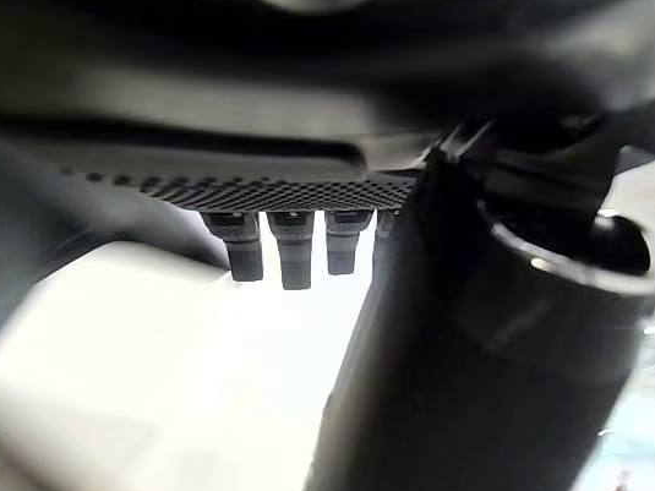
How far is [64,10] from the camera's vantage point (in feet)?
0.140

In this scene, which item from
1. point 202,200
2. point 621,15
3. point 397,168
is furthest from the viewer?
point 202,200

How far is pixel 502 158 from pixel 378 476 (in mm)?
56

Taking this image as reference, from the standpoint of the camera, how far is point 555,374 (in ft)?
0.162

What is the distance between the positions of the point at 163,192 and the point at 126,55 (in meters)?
0.032

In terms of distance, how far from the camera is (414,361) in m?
0.057

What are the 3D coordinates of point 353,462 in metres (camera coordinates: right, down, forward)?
(0.005, 0.039, 0.066)

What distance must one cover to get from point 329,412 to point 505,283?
4.2 cm

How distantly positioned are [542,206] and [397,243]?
2.2 centimetres

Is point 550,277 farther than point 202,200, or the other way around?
point 202,200

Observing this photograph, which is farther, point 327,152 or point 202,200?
point 202,200

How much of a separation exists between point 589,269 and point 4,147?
0.279ft

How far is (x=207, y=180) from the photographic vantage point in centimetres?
7.1

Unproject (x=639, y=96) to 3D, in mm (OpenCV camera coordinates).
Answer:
(44, -21, 50)

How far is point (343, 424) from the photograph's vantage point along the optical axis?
0.068 m

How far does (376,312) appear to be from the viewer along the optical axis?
0.202 feet

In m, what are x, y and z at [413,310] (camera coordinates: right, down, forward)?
(0.013, 0.010, 0.056)

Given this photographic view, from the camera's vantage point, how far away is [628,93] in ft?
0.164

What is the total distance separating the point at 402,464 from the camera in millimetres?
61

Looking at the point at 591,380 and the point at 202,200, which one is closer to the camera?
the point at 591,380

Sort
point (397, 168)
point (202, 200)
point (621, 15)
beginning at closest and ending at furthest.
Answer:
point (621, 15) → point (397, 168) → point (202, 200)

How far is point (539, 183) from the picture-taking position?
2.09 inches

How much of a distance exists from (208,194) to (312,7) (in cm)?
4.6
